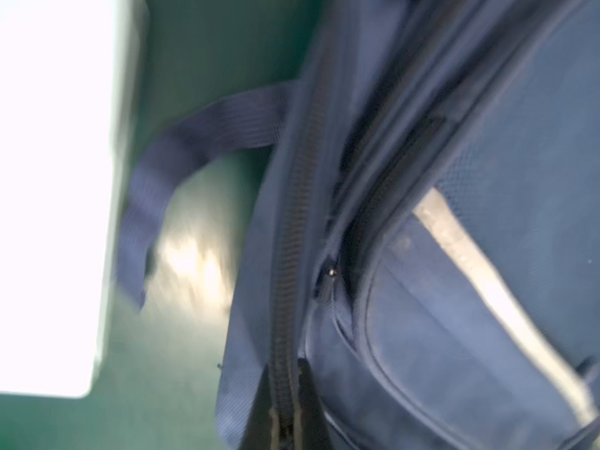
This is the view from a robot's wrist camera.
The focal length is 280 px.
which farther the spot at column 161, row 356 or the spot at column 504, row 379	the spot at column 161, row 356
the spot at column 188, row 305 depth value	16.8 cm
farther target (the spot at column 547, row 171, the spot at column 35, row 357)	the spot at column 35, row 357
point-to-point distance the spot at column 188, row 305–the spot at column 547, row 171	18.0 cm
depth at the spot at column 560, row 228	11.9 cm
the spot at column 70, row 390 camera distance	13.8 cm
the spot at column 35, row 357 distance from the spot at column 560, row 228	24.1 cm
